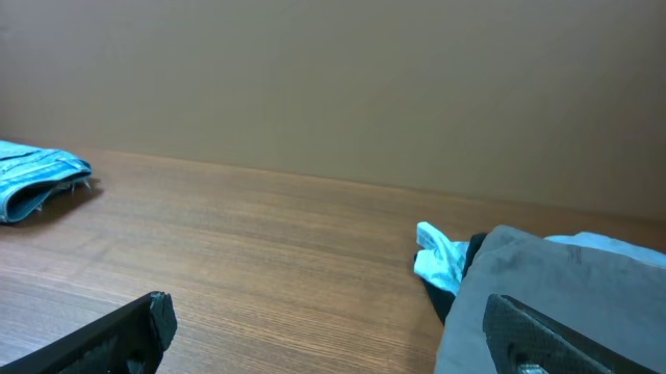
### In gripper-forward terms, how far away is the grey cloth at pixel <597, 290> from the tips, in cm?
19.9

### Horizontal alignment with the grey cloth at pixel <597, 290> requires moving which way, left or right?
right

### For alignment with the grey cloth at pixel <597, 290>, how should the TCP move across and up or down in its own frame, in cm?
27.5 to the right, 16.9 down

